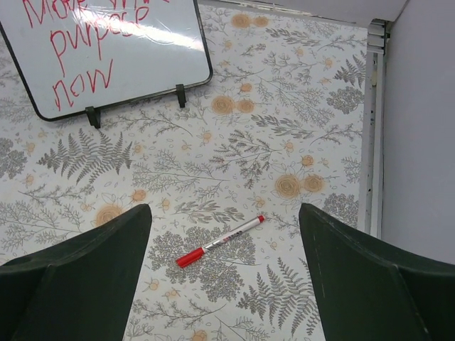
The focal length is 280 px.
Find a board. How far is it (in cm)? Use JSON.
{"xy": [84, 53], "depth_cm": 43.8}
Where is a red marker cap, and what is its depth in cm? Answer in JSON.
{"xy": [195, 255], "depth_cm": 39.6}
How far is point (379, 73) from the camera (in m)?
0.53
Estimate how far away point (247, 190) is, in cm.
43.8
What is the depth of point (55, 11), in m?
0.42
